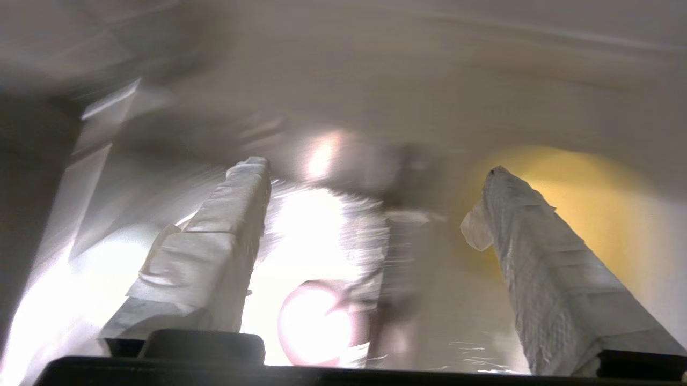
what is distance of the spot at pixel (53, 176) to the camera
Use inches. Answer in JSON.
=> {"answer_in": 18.2}
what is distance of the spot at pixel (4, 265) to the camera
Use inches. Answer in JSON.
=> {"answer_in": 16.8}
